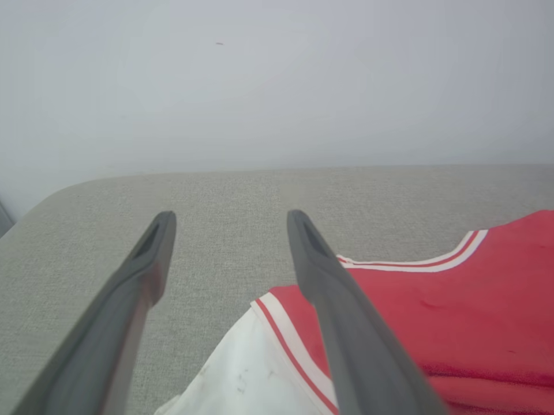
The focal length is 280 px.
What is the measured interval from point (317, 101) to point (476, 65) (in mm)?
276

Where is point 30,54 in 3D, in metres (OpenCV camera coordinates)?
(-0.443, -0.278, 0.435)

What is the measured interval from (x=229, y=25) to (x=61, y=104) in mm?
362

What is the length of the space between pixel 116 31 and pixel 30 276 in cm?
41.0

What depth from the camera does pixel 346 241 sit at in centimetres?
29.4

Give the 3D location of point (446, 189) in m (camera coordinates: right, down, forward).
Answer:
(0.213, -0.023, 0.378)

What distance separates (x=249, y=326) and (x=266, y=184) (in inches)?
8.66

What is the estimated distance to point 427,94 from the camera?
531 millimetres

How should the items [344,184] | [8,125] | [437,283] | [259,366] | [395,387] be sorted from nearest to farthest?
[395,387], [259,366], [437,283], [344,184], [8,125]

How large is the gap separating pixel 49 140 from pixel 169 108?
0.929 ft

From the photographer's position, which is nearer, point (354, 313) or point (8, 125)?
point (354, 313)

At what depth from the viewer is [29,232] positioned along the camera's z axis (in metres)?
0.317

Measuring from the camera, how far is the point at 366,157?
1.968 ft

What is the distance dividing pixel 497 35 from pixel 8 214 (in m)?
1.121

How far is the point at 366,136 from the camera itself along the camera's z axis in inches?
22.55

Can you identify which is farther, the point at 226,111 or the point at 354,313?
the point at 226,111

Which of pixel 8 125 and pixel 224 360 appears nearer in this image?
pixel 224 360

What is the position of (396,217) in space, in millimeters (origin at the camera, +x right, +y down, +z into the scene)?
(131, 11, 328)

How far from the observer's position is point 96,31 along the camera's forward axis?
0.426 meters

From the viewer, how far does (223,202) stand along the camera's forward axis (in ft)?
1.155

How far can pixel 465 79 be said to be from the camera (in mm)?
520

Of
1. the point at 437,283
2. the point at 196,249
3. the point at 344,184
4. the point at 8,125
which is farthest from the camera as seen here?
the point at 8,125

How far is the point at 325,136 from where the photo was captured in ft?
1.860
